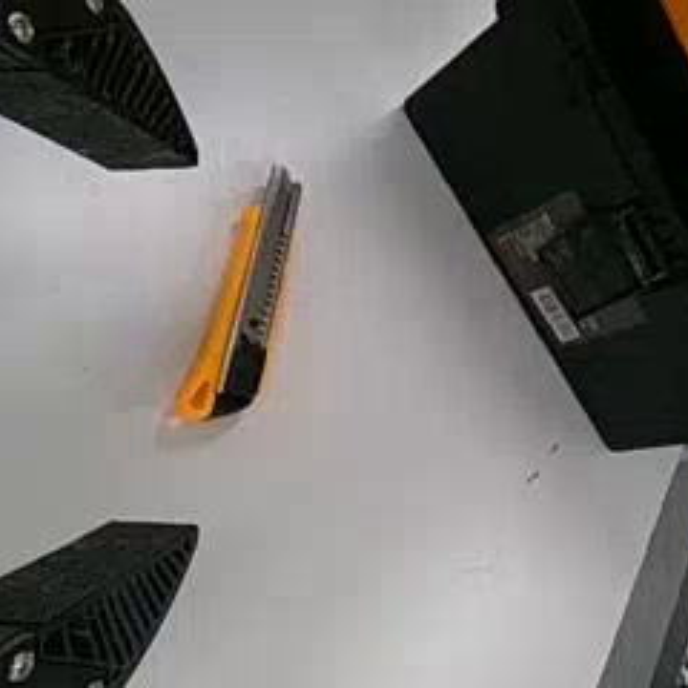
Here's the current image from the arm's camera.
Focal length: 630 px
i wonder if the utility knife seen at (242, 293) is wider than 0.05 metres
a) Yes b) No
b) No
